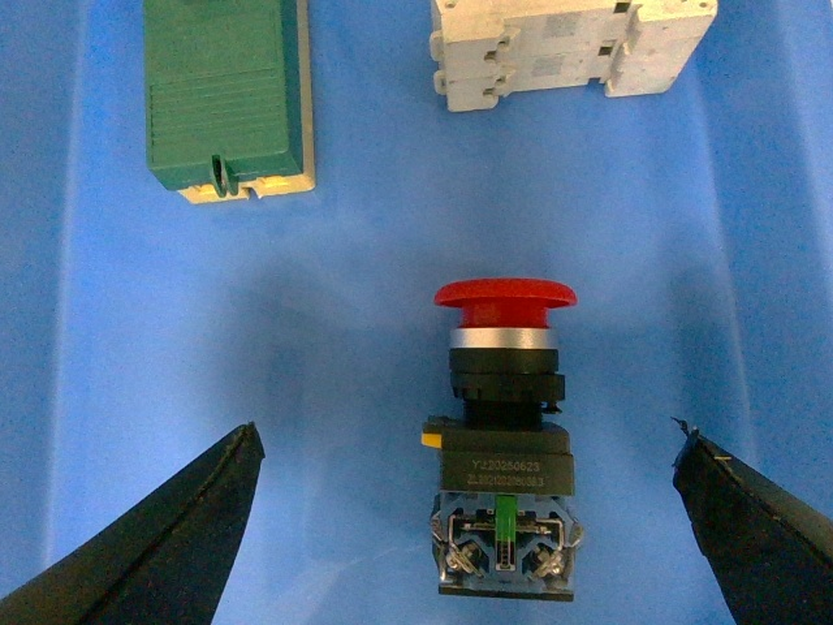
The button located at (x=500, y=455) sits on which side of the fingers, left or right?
Right
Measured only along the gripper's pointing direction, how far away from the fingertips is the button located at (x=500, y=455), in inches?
~0.6 inches
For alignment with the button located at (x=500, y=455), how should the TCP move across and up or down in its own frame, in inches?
Right 0.5 inches and down 0.8 inches
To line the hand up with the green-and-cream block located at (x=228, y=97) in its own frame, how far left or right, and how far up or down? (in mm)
Left 64 millimetres and up 50 millimetres
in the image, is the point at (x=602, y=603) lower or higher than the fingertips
Lower
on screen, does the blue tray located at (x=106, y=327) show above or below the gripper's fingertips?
Above
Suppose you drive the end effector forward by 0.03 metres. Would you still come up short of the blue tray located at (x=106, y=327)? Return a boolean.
True
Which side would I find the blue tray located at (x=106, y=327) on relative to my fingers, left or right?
Left
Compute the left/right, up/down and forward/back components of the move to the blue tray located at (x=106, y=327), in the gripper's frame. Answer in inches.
Left 4.5 inches, down 0.8 inches and forward 2.9 inches
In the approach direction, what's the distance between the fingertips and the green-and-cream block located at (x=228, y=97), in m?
~0.087 metres
